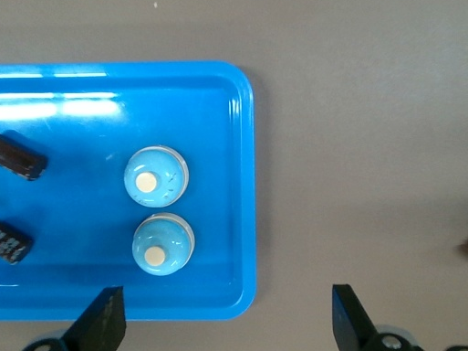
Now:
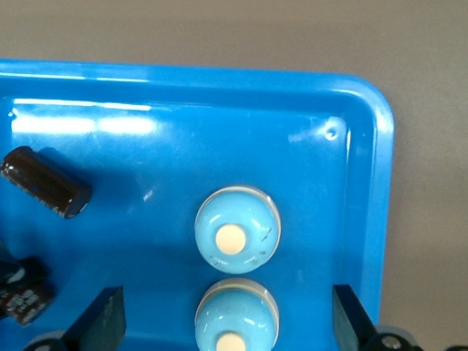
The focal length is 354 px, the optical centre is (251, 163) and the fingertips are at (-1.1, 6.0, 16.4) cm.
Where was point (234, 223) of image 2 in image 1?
[147, 171]
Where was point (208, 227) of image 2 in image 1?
[131, 176]
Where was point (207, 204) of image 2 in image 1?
[131, 160]
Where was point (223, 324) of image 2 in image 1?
[150, 242]
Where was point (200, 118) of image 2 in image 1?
[123, 99]
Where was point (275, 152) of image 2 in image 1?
[178, 120]
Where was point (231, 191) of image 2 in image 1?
[148, 150]
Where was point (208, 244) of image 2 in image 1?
[132, 187]
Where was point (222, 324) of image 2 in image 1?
[148, 241]
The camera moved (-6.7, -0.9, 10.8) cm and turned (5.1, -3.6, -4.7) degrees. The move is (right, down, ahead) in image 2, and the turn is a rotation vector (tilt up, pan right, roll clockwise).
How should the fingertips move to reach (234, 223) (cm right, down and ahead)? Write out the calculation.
In image 1: (147, 171)
Lens distortion: small
Without the rotation = (147, 171) rotated by (-5.1, 3.6, 4.7) degrees = (169, 195)
Disparity in x = 169 - 234 = -65 px
Pixels from centre = 169 - 251 = -82 px
Depth = (focal length * move right - pixels from centre * move ahead) / disparity = (354 * (-6.7) - (-82) * 10.8) / (-65) = (-2371.8 - (-885.6)) / (-65) = -1486.2 / (-65) = 22.9 cm
Right of the camera = (x - centre x) * depth / focal length = (234 - 251) * 22.9 / 354 = -1.1 cm
Down from the camera = (y - centre y) * depth / focal length = (223 - 163) * 22.9 / 354 = 3.9 cm
Offset = (right, down, depth) - fingertips = (-1.1, 3.9, 22.9) - (-1.1, 6.0, 16.4) = (0.0, -2.1, 6.5) cm
If I closed now, would that point be between the fingertips? no
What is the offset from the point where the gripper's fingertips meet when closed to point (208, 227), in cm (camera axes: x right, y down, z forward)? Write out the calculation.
In image 1: (131, 176)
Lens distortion: small
Without the rotation = (131, 176) rotated by (-5.1, 3.6, 4.7) degrees = (153, 198)
Disparity in x = 153 - 208 = -55 px
Pixels from centre = 153 - 251 = -98 px
Depth = (focal length * move right - pixels from centre * move ahead) / disparity = (354 * (-6.7) - (-98) * 10.8) / (-55) = (-2371.8 - (-1058.4)) / (-55) = -1313.4 / (-55) = 23.9 cm
Right of the camera = (x - centre x) * depth / focal length = (208 - 251) * 23.9 / 354 = -2.9 cm
Down from the camera = (y - centre y) * depth / focal length = (227 - 163) * 23.9 / 354 = 4.3 cm
Offset = (right, down, depth) - fingertips = (-2.9, 4.3, 23.9) - (-1.1, 6.0, 16.4) = (-1.8, -1.7, 7.5) cm
If I closed now, would that point be between the fingertips? no
